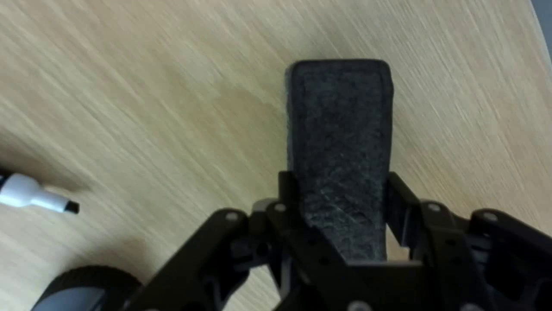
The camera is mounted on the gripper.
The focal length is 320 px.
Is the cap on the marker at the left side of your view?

No, the marker's dark tip is exposed.

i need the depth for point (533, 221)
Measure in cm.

Roughly 25.3 centimetres.

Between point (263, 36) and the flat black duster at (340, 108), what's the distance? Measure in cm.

Estimated: 6.4 centimetres.

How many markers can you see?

I can see one marker.

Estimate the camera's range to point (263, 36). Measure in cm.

About 17.6 centimetres from the camera.

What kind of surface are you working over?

A light wood-grain surface

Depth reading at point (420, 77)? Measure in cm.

That's 19.9 centimetres.

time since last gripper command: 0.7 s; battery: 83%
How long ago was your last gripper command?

My last gripper command was 0.7 s ago.

